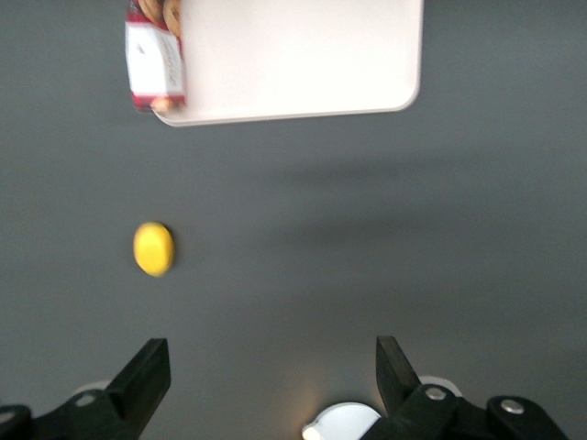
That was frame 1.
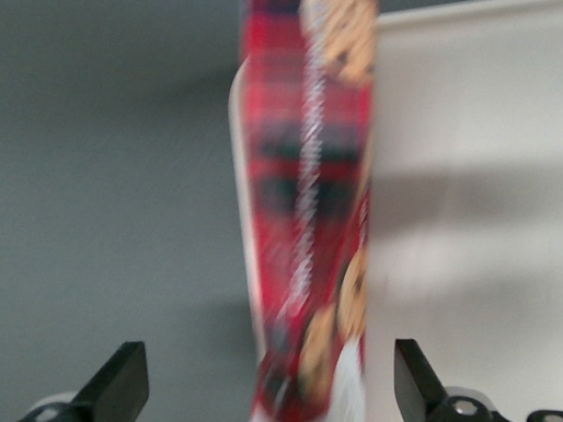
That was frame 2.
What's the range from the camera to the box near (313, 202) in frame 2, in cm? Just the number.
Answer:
14
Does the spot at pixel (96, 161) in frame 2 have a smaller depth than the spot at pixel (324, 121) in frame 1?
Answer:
Yes
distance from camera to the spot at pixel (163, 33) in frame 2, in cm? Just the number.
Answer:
23
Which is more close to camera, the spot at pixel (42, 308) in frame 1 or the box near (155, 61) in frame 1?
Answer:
box near (155, 61) in frame 1
